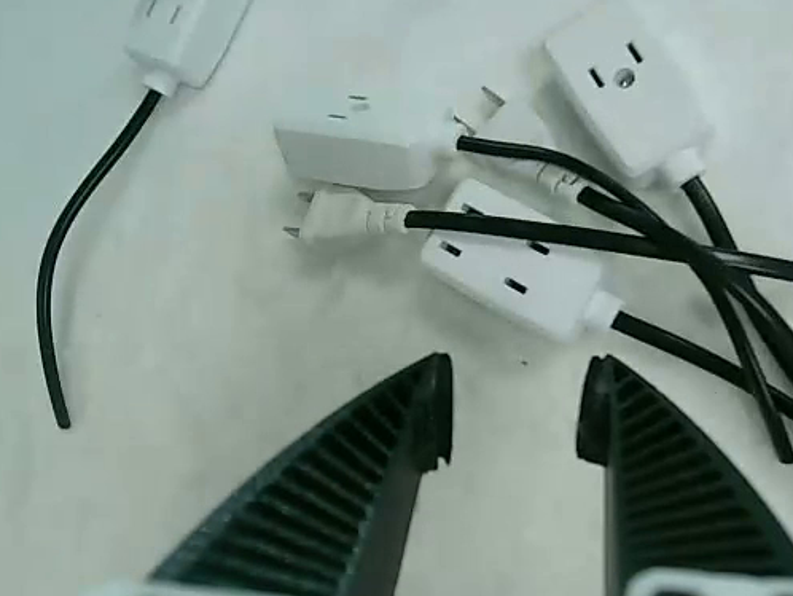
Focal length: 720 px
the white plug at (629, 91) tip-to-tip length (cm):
5.4
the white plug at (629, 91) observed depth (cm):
18.8
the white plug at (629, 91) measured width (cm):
2.7
